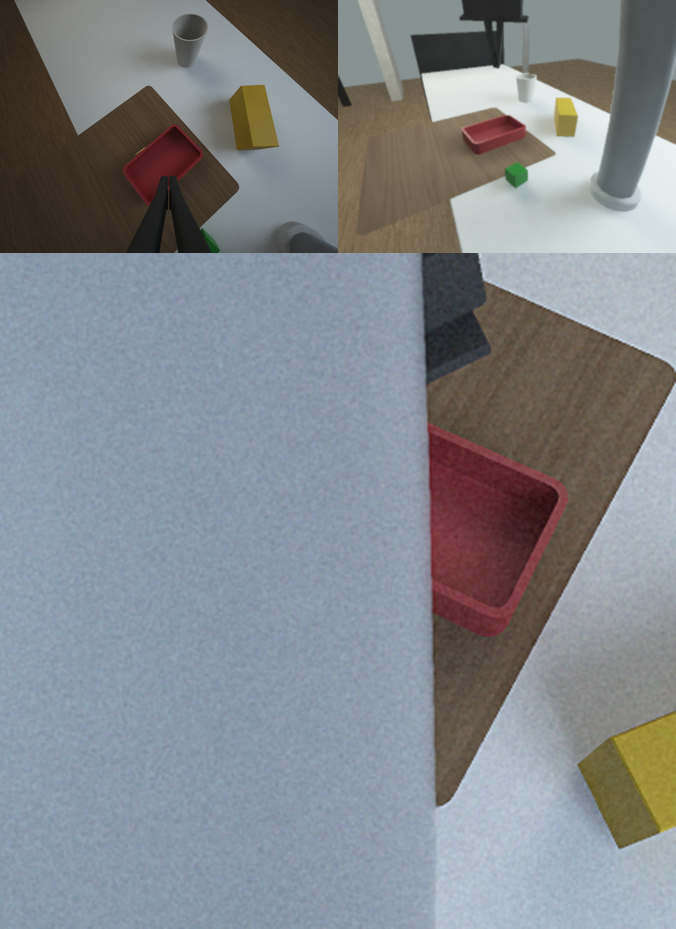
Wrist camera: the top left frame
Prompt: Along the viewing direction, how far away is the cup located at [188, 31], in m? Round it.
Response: 0.36 m.

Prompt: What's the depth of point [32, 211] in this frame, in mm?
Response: 317 mm.

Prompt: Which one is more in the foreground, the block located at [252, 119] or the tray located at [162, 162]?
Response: The block.

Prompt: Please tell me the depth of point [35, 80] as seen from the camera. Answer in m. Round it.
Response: 1.46 m.

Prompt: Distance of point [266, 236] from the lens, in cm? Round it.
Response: 28 cm.

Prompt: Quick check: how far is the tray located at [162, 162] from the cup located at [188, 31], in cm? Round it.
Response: 35 cm.

